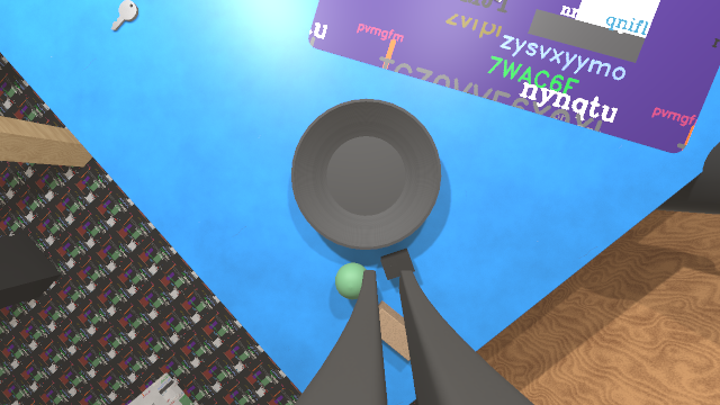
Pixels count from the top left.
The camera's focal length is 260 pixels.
Measure the straight-line distance from the key seen at (126, 14) to the plate seen at (366, 173). In millimetres, please.
Roughly 356 millimeters

Measure the straight-line distance from the ball seen at (350, 280) to the spot at (315, 178). In millimetres, please.
Roughly 122 millimeters

Measure the straight-line distance from the block seen at (396, 263) to the box seen at (393, 330). In millimetres, please.
Roughly 74 millimeters

Measure the straight-line distance from the spot at (189, 362) to the spot at (257, 275). In millimetres, please.
Roughly 1426 millimeters

